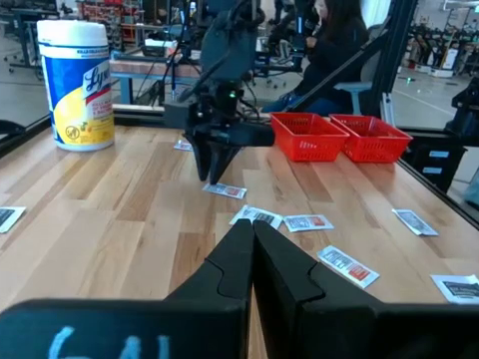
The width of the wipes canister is 103 mm.
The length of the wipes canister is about 210 mm.
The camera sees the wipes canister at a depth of 501 mm.
